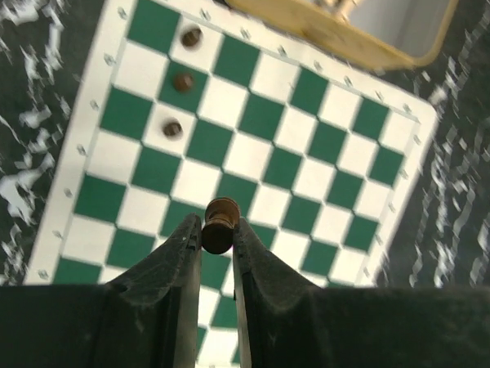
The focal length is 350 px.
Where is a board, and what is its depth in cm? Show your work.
Position in the image: (301, 141)
Edges: (68, 125), (399, 221)
Apparent size = sqrt((399 - 68)^2 + (221 - 125)^2) = 345 px
True size: about 33.7 cm
Depth = focal length * true size / apparent size = 350 * 33.7 / 345 = 34.2 cm
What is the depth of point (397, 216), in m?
0.38
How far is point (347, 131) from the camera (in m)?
0.34
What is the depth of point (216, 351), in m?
0.35
